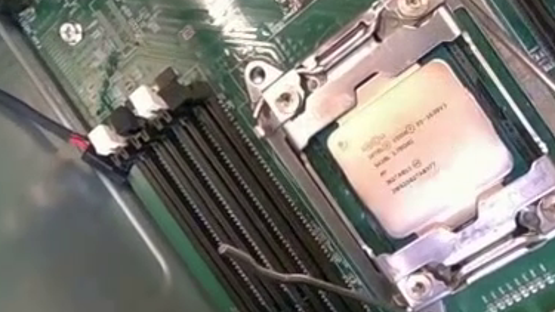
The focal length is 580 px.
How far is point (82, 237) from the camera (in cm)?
17.9
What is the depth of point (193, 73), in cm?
19.0
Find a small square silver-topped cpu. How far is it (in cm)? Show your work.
Location: (419, 151)
Endpoints: (380, 92), (466, 221)
Size in pixels = √((466 - 380)² + (221 - 92)²) = 155 px
Physical size ≈ 4.5 cm
Distance from the camera = focal length × physical size / size in pixels = 580 × 4.5 / 155 = 16.8 cm
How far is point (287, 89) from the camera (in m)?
0.17
